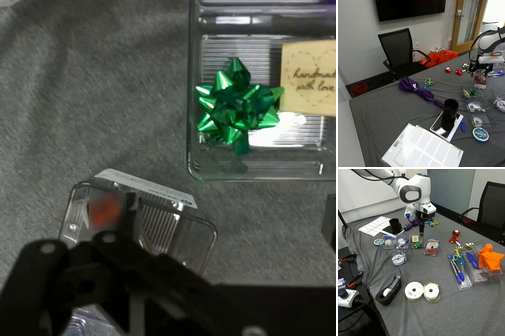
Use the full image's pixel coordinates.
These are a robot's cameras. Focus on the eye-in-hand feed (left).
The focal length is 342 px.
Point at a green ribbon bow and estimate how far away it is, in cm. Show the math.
Pixel: (237, 105)
Endpoints: (203, 84), (268, 127)
Apparent span = √((268 - 203)² + (127 - 84)²) = 78 px
Real span ≈ 6.1 cm
Distance from the camera = focal length × real span / apparent span = 342 × 6.1 / 78 = 26.7 cm
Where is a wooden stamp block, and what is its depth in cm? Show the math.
Pixel: (317, 77)
Endpoints: (319, 114), (325, 40)
Apparent span = √((325 - 319)² + (114 - 40)²) = 74 px
Real span ≈ 5.1 cm
Distance from the camera = focal length × real span / apparent span = 342 × 5.1 / 74 = 23.6 cm
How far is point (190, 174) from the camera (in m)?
0.303
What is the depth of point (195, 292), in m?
0.083
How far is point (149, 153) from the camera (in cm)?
29.8
